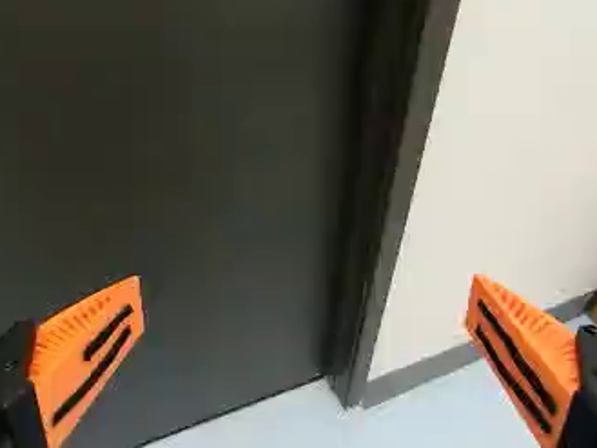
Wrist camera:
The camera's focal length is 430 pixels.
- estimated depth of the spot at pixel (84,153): 0.456 m
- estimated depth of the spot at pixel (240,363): 0.862 m
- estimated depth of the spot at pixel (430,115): 0.477 m
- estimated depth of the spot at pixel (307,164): 0.578 m
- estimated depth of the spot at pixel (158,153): 0.488 m
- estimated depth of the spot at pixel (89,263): 0.560 m
